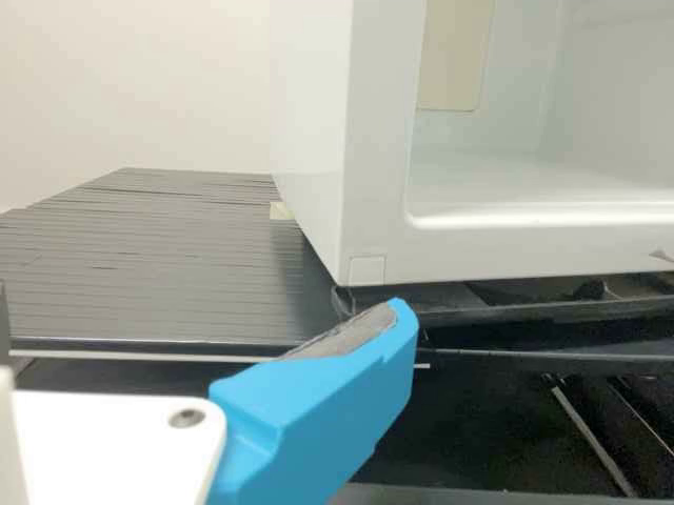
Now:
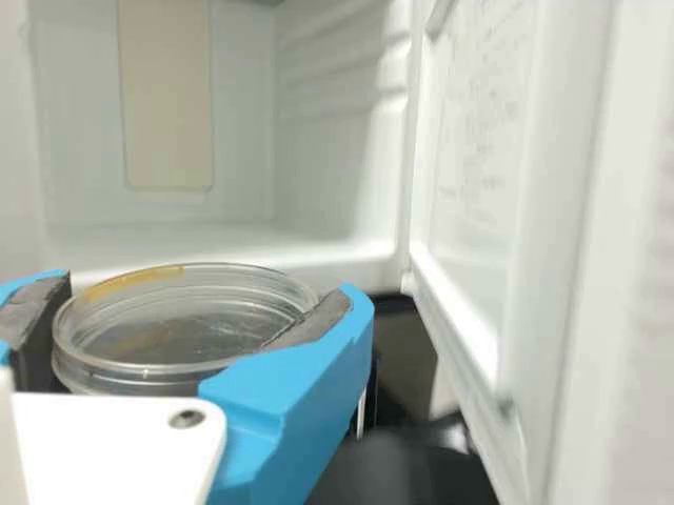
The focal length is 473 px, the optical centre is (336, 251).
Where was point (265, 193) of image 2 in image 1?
[538, 118]
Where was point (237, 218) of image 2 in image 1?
[500, 148]
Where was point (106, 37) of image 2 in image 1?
out of view
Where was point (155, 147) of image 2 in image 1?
[425, 61]
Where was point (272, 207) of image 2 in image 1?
[541, 136]
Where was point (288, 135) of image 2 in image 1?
[586, 43]
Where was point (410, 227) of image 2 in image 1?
out of view
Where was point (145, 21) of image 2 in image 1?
out of view
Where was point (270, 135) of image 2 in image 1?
[557, 44]
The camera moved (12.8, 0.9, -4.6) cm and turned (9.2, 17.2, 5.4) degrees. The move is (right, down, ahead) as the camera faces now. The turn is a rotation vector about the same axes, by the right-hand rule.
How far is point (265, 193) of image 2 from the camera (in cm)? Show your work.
In image 1: (538, 118)
Lens distortion: small
Without the rotation = (538, 118) rotated by (-9.2, -17.2, -5.4) degrees = (373, 194)
Parallax in x = 373 − 265 = 108 px
Pixels from centre = 373 − 336 = 37 px
Depth = (focal length × move right − pixels from centre × move ahead) ÷ parallax = (473 × 12.8 − 37 × (-4.6)) ÷ 108 = (6054.4 − (-170.2)) ÷ 108 = 6224.6 ÷ 108 = 57.6 cm
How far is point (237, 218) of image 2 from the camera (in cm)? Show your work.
In image 1: (500, 148)
Lens distortion: small
Without the rotation = (500, 148) rotated by (-9.2, -17.2, -5.4) degrees = (344, 222)
Parallax in x = 344 − 237 = 107 px
Pixels from centre = 344 − 336 = 8 px
Depth = (focal length × move right − pixels from centre × move ahead) ÷ parallax = (473 × 12.8 − 8 × (-4.6)) ÷ 107 = (6054.4 − (-36.8)) ÷ 107 = 6091.2 ÷ 107 = 56.9 cm
